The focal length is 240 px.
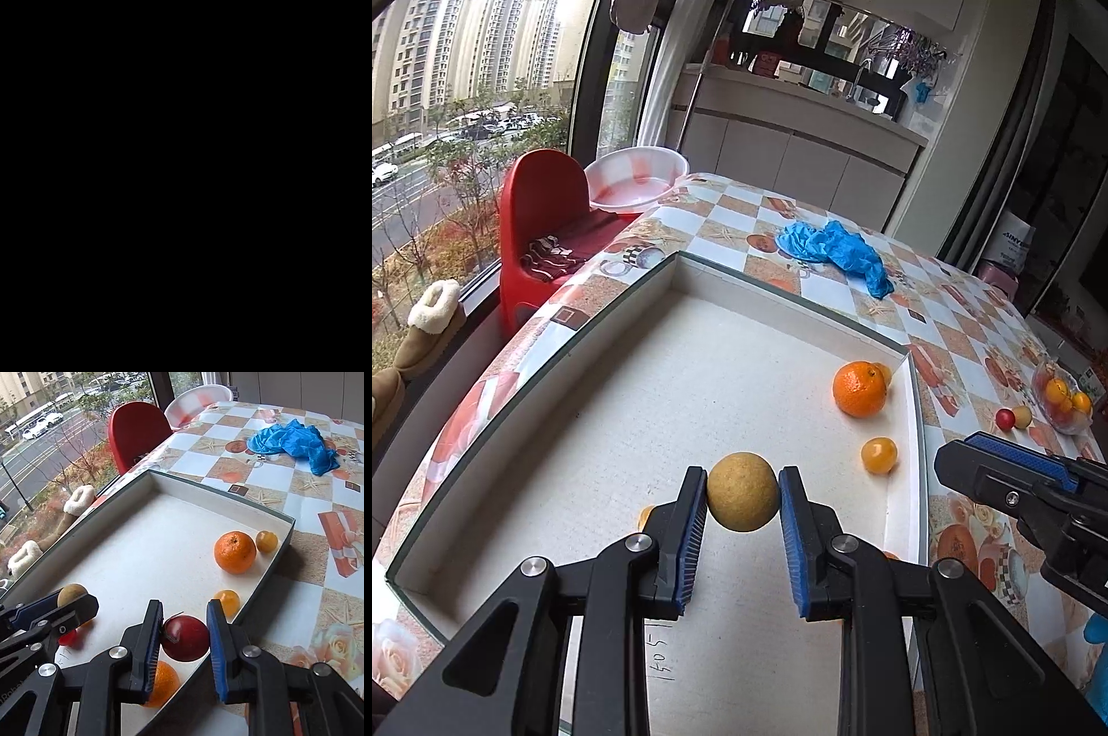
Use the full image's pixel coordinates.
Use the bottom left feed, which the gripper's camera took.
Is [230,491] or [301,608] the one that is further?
[230,491]

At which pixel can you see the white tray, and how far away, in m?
[127,516], 0.307 m

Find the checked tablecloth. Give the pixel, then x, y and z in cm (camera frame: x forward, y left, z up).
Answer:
(362, 501), at (24.8, -24.7, 7.0)

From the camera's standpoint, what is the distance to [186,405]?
117.0 centimetres

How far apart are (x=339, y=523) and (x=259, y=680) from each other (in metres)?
0.25

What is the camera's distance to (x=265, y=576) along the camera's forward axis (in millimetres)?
184

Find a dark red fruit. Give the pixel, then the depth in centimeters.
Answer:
[185,637], 10.4 centimeters

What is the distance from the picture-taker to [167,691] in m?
0.14

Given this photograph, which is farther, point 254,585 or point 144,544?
point 144,544

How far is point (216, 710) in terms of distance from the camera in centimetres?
15.0

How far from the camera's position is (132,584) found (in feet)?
0.77

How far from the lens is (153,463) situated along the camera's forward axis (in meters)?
0.38

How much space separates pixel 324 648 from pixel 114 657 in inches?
6.69

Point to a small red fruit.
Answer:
(68, 636)

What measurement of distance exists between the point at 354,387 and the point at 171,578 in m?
1.61

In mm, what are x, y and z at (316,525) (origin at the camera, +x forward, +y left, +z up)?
(240, -155, 32)

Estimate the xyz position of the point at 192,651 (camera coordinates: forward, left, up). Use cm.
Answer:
(10.3, -0.5, -4.5)

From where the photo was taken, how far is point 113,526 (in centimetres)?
29.8

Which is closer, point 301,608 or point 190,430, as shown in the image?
point 301,608

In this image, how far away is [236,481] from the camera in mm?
318

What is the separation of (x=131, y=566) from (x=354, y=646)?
234mm
